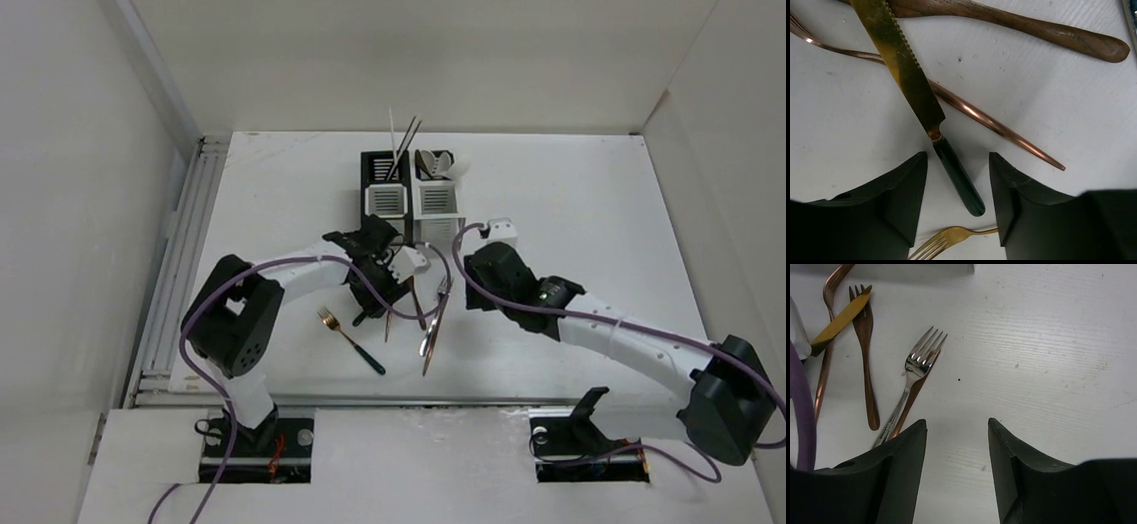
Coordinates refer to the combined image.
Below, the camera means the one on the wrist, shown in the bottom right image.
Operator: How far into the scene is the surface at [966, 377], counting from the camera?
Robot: Approximately 0.242 metres.
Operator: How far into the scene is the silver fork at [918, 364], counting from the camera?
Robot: Approximately 0.237 metres.
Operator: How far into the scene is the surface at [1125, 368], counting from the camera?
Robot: Approximately 0.229 metres.
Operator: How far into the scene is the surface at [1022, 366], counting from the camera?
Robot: Approximately 0.236 metres.
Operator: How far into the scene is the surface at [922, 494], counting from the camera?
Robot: Approximately 0.256 metres.
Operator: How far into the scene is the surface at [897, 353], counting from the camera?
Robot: Approximately 0.245 metres.
